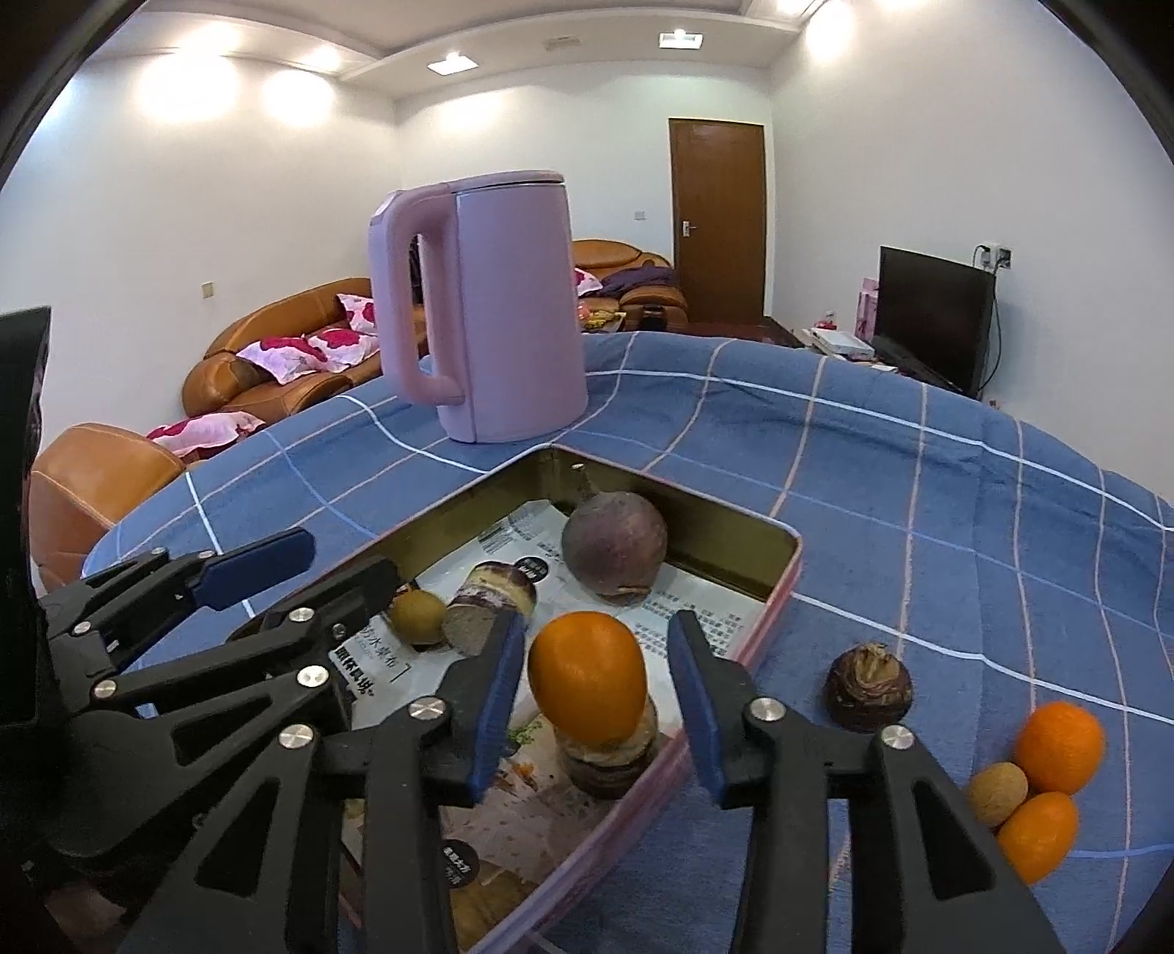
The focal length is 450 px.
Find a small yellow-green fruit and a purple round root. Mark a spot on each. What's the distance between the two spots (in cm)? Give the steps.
Small yellow-green fruit: at (417, 615), depth ≈ 17.5 cm
Purple round root: at (615, 546), depth ≈ 18.6 cm
Offset in the image plane ≈ 8.8 cm
Depth offset = 18.6 − 17.5 = 1.1 cm
Total distance = √(offset in the image plane² + depth offset²) = √(8.8² + 1.1²) = 8.9 cm
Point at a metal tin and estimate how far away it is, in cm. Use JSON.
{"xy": [782, 580], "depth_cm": 14.7}
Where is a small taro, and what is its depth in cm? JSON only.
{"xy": [870, 687], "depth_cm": 13.5}
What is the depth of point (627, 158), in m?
3.158
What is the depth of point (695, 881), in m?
0.102
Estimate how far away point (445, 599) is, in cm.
20.7
